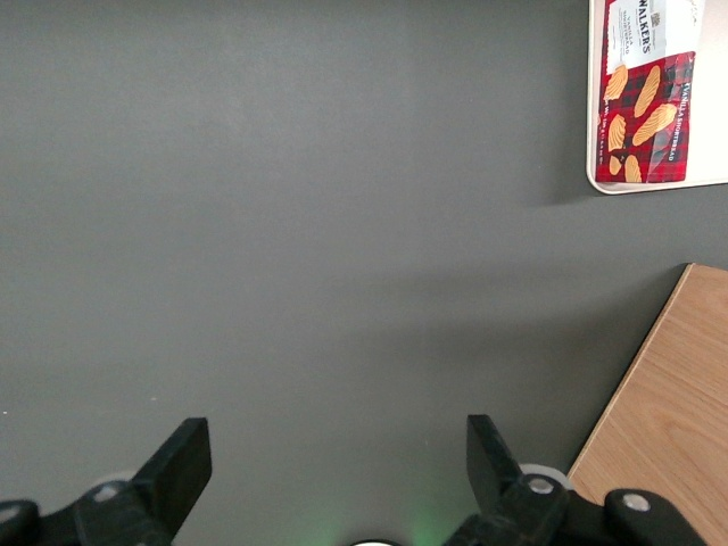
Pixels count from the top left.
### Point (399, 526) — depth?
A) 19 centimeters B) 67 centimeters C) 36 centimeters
B

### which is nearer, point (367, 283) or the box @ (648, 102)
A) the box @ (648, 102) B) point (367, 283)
A

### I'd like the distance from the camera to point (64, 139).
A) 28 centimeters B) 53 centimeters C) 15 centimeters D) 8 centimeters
B

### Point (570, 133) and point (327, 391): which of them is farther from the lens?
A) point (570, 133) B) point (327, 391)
B

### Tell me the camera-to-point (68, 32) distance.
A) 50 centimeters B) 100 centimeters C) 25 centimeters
A

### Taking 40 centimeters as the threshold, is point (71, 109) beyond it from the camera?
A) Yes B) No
A

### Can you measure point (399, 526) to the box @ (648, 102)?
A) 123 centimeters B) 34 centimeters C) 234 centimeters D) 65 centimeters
D

